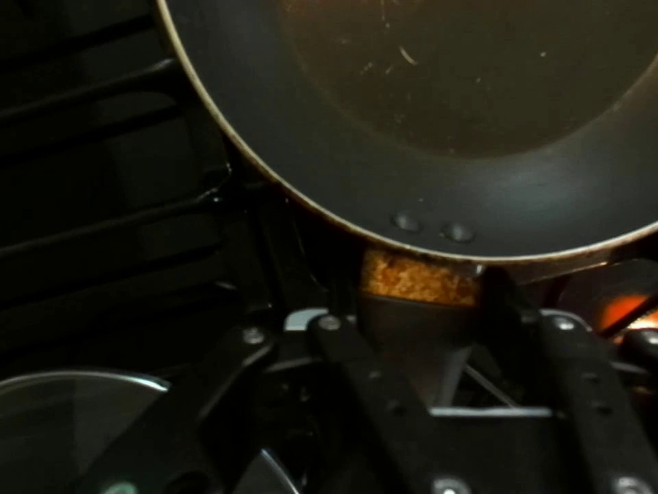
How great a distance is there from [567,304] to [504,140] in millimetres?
96

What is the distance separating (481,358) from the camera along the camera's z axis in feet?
0.692

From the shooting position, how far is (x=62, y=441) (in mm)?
231

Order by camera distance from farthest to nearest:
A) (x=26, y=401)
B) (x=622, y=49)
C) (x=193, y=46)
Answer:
1. (x=26, y=401)
2. (x=622, y=49)
3. (x=193, y=46)

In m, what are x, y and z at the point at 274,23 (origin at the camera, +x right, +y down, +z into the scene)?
(-0.019, -0.078, 0.175)

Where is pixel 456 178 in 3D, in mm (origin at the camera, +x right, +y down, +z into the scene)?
(44, -24, 176)

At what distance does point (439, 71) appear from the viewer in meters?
0.179

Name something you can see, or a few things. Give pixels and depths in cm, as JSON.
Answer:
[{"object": "pan", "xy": [462, 136], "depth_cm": 18.1}]

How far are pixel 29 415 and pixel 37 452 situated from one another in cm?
2.3

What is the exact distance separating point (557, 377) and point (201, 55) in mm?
123

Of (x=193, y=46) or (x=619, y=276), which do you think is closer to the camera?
(x=193, y=46)

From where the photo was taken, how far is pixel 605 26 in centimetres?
17.2

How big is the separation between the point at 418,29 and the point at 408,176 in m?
0.052

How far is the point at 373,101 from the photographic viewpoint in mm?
181

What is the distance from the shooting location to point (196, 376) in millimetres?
104

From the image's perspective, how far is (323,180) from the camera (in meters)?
0.159

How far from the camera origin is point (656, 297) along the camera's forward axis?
0.230 meters

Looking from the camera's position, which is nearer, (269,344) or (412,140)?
(269,344)
